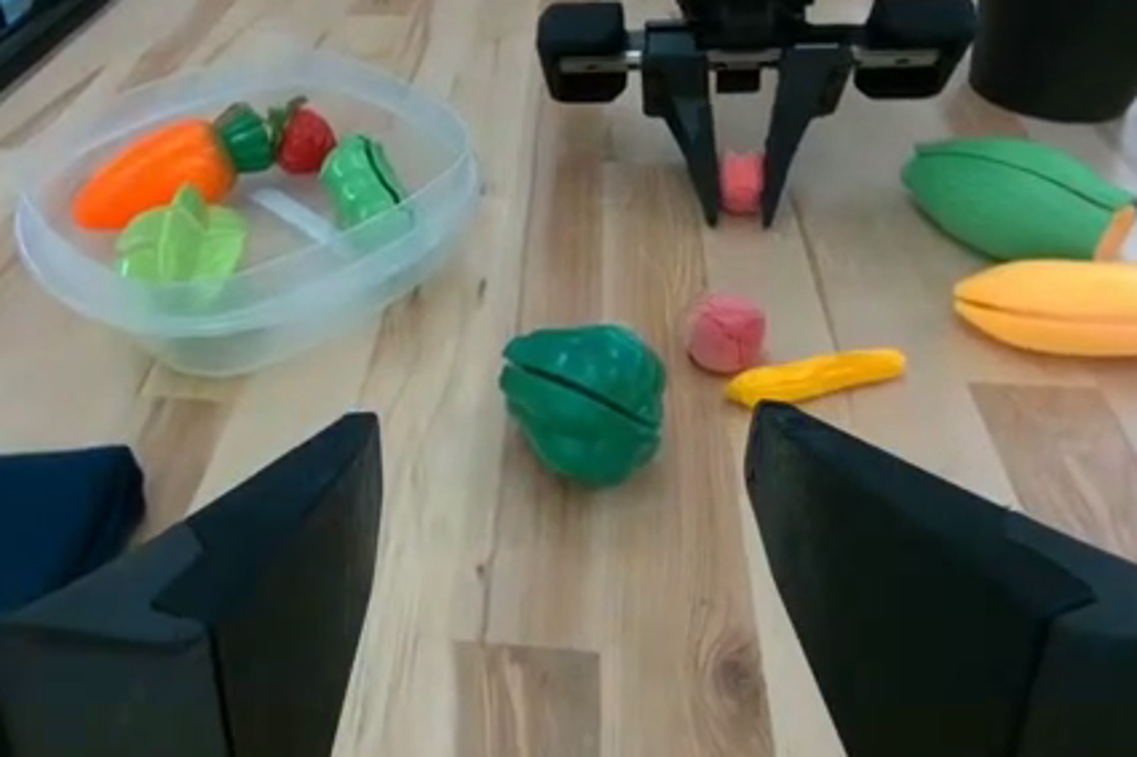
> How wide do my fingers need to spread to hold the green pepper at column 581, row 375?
Maybe 48 mm.
